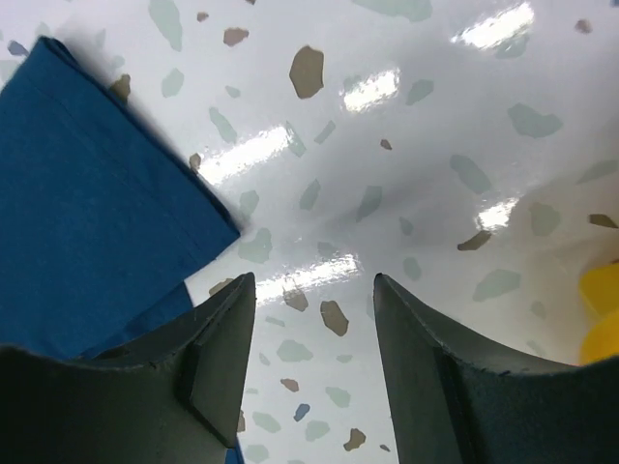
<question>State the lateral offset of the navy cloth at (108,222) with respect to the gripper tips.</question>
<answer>Left 110 mm.</answer>
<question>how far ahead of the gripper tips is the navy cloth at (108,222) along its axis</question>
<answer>53 mm.</answer>
